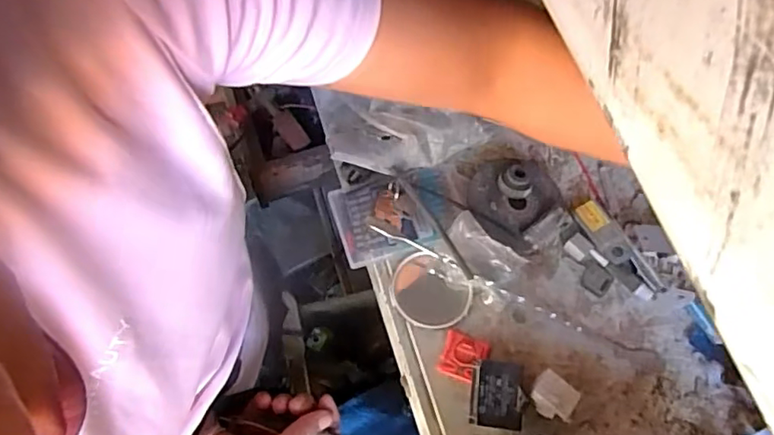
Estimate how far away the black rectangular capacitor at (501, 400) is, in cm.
43.1
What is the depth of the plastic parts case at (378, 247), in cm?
48.0
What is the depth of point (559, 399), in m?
0.42
